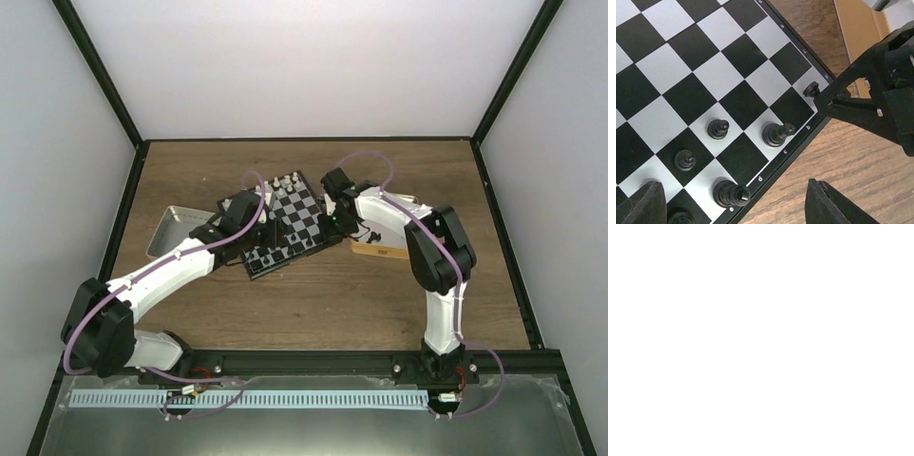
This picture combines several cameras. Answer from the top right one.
Q1. What lateral offset separates the small black pawn at (811, 89) from the gripper's fingertips? Answer in cm. Tell me briefly.
A1. 6.7 centimeters right to line up with the small black pawn at (811, 89).

